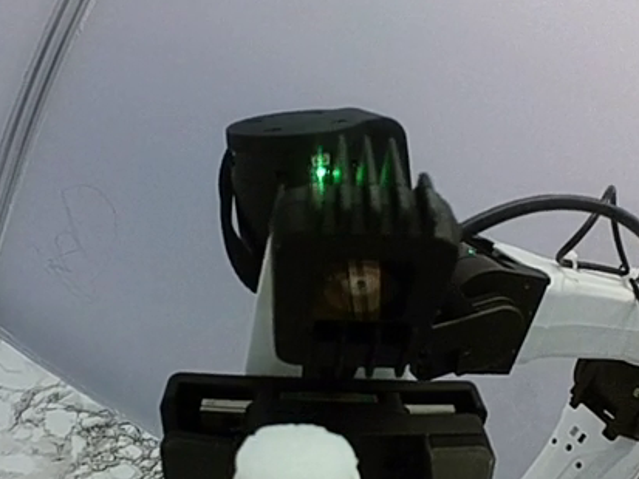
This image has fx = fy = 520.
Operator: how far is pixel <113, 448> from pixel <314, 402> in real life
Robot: about 0.516 m
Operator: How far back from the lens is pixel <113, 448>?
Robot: about 0.558 m
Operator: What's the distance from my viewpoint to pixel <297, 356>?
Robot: about 0.121 m
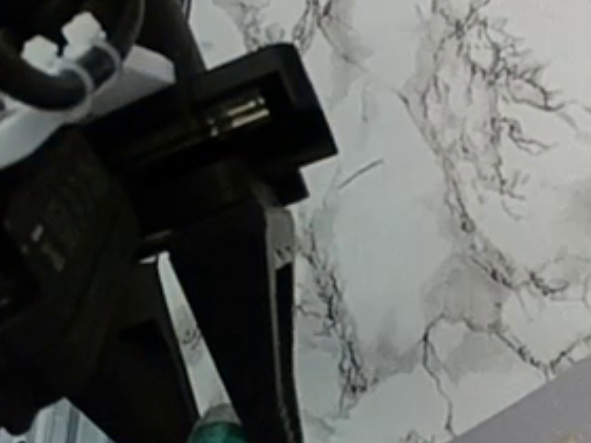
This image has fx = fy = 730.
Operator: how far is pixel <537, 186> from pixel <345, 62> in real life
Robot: about 0.146 m
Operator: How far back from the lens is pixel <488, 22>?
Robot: about 0.410 m
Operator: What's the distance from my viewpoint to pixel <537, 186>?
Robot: about 0.350 m
